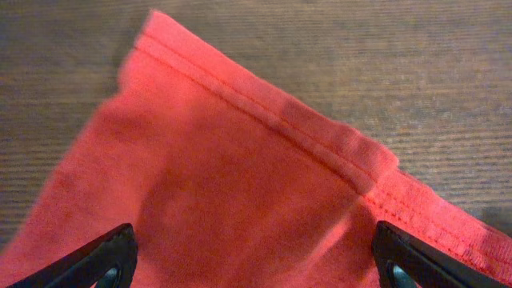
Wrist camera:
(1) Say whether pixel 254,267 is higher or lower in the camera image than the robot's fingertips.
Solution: lower
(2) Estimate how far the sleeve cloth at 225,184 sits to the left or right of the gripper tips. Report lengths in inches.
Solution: left 0.5 inches
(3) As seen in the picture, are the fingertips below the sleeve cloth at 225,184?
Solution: yes
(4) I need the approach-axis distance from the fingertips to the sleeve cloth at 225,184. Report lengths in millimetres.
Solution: 20 millimetres
